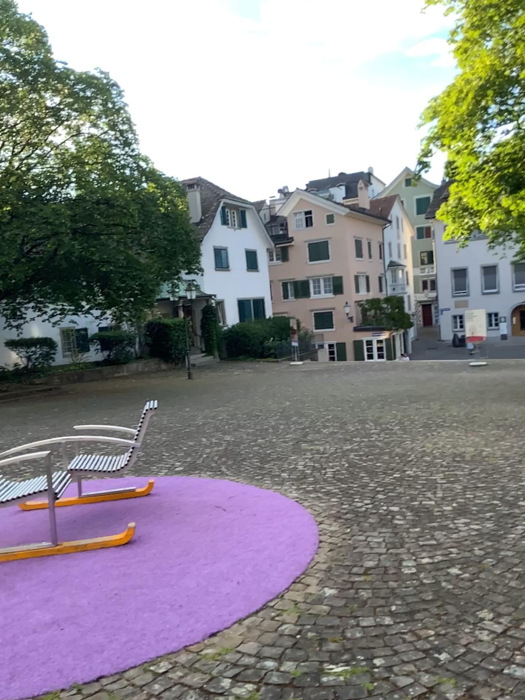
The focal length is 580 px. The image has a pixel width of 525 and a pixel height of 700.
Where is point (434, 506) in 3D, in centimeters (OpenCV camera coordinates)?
(132, 124, 441)

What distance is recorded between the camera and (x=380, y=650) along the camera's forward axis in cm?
245

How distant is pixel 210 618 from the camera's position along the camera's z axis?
2840 millimetres

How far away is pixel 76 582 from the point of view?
3.39 metres

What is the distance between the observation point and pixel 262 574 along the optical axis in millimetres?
3359

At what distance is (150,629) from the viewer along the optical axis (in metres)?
2.77

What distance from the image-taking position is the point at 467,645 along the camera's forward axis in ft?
7.94

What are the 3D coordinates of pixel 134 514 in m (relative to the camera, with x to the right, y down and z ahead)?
(-1.02, 1.38, 4.67)

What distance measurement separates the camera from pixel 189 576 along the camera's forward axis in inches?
134

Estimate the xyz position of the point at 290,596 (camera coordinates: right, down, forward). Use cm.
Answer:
(15, 134, 308)

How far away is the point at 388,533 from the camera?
3.93 metres

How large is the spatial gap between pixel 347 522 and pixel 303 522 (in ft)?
1.05

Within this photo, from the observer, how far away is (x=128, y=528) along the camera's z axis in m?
4.30

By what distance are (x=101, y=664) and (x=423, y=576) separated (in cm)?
172
